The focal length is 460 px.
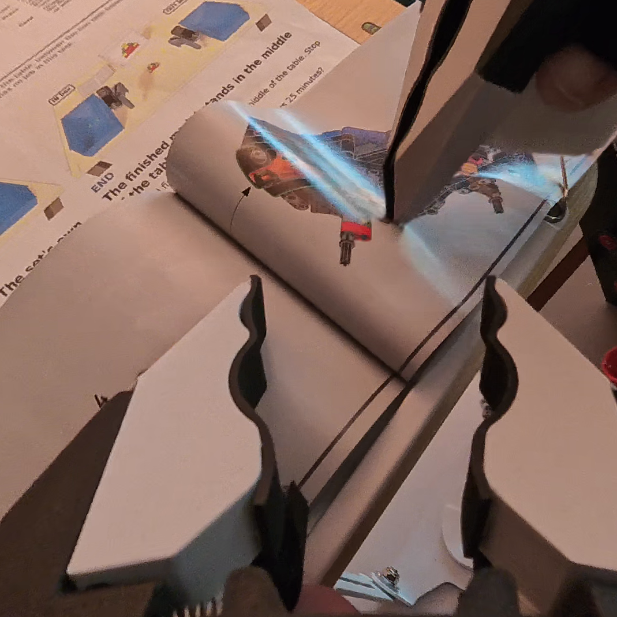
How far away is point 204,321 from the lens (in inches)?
4.55

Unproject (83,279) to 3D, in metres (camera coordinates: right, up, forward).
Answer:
(-0.075, 0.009, 0.175)

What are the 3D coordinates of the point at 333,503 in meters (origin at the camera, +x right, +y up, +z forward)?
(0.009, -0.062, 0.144)

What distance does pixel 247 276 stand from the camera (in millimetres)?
176

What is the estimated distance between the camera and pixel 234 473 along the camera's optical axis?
0.07 metres

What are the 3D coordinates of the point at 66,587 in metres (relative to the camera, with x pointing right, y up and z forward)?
(-0.030, -0.036, 0.062)

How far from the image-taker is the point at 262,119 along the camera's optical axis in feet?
0.63

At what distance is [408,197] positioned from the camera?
0.16 metres

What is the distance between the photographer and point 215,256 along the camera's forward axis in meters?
0.18

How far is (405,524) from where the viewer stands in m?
0.32

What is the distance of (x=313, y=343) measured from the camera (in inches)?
6.36

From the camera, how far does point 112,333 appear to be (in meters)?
0.17
